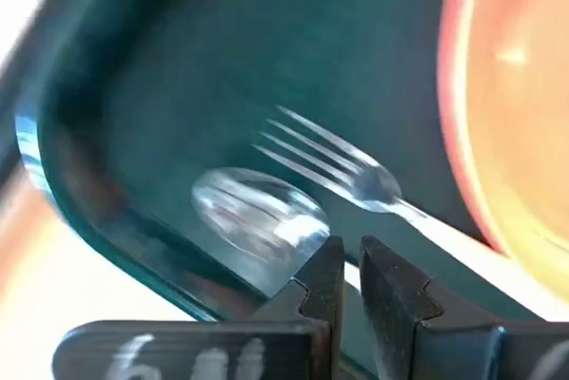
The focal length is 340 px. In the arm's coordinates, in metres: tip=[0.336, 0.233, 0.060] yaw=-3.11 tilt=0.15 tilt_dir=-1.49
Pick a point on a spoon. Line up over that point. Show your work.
Spoon: pixel (256, 210)
Spot straight below the gripper: (345, 204)
Offset right in the image ≈ -0.043 m
Offset up in the image ≈ 0.000 m
Image right, in the arm's axes = (cos(yaw), sin(yaw)) = (cos(-3.11), sin(-3.11)) = (-1.000, -0.032)
Image up, in the arm's axes = (-sin(yaw), cos(yaw)) = (0.032, -1.000)
Move = offset right × image right + offset up × image up = -0.043 × (-1.000, -0.032) + 0.000 × (0.032, -1.000) = (0.043, 0.001) m
New position = tip + move = (0.336, 0.233) + (0.043, 0.001) = (0.379, 0.234) m
Distance to move = √(0.043² + 0.001²) = 0.043 m
Lined up before moving (within 0.02 m)? 0.043 ≥ 0.02, so no
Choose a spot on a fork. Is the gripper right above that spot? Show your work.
Fork: pixel (357, 178)
Spot straight below the gripper: (345, 204)
Offset right in the image ≈ 0.005 m
Offset up in the image ≈ 0.014 m
Image right, in the arm's axes = (cos(yaw), sin(yaw)) = (cos(-3.11), sin(-3.11)) = (-1.000, -0.032)
Image up, in the arm's axes = (-sin(yaw), cos(yaw)) = (0.032, -1.000)
Move = offset right × image right + offset up × image up = 0.005 × (-1.000, -0.032) + 0.014 × (0.032, -1.000) = (-0.005, -0.014) m
New position = tip + move = (0.336, 0.233) + (-0.005, -0.014) = (0.331, 0.219) m
Distance to move = √((-0.005)² + (-0.014)²) = 0.015 m
Lined up (within 0.02 m)? 0.015 < 0.02, so yes
